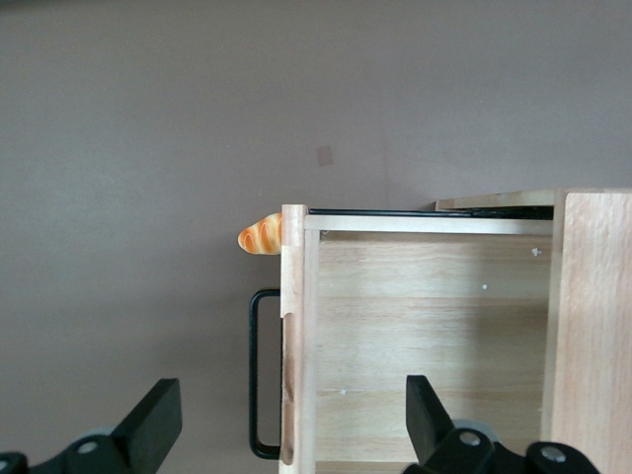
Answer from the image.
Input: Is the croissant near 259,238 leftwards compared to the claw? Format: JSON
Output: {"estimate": true}
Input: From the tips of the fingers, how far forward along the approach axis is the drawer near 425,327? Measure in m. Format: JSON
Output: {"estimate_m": 0.235}
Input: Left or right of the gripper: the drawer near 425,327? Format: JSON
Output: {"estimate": "right"}
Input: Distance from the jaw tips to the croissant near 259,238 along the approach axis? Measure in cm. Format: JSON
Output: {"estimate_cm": 42.2}
